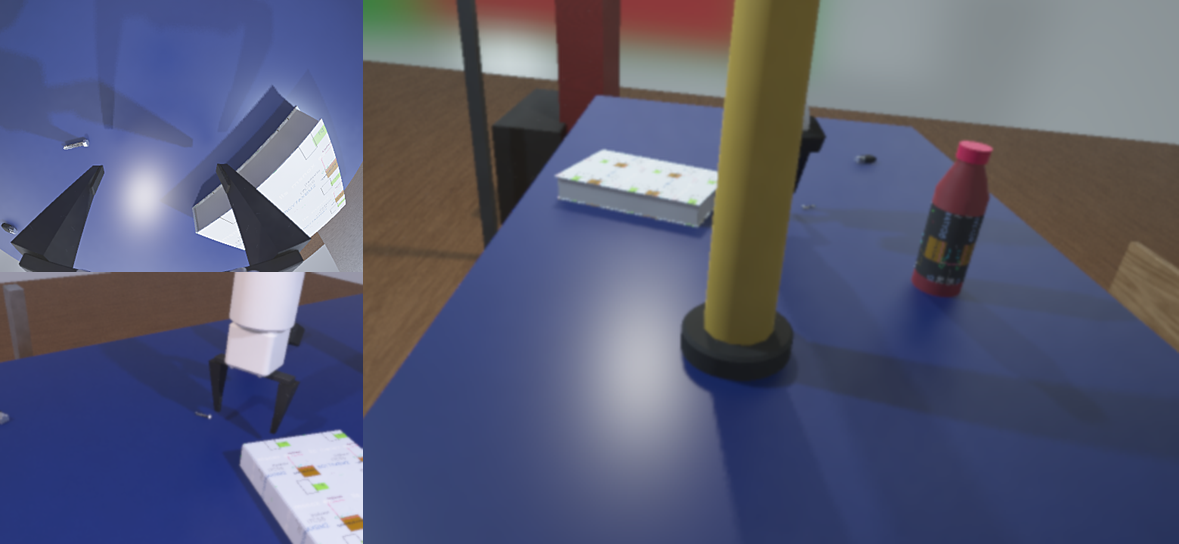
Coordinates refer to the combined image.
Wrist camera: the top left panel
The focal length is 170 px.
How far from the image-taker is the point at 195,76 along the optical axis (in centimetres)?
9.8

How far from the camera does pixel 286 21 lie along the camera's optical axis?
0.279 ft

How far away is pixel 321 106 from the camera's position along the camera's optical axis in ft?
0.373

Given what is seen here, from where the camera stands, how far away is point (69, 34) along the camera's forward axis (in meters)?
0.077

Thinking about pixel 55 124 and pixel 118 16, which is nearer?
pixel 118 16

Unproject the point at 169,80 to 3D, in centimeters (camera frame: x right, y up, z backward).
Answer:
(-0.6, 3.3, -9.7)

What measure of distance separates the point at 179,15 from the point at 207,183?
119mm

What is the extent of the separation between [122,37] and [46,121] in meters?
0.081

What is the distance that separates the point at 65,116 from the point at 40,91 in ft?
0.089

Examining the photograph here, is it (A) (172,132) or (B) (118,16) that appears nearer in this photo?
(B) (118,16)

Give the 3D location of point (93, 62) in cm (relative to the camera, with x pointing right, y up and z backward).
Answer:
(-5.2, 4.4, -8.7)

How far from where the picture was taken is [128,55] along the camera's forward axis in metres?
0.089

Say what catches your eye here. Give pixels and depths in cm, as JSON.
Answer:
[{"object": "plug", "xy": [9, 228], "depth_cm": 15.0}, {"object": "bolt", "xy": [77, 144], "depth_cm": 10.5}, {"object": "book", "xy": [284, 179], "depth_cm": 10.3}]

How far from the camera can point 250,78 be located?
0.101m

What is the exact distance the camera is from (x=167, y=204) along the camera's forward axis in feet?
0.457

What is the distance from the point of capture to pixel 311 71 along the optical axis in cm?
10.1

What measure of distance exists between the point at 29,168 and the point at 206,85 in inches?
6.58

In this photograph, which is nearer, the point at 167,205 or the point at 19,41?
the point at 19,41
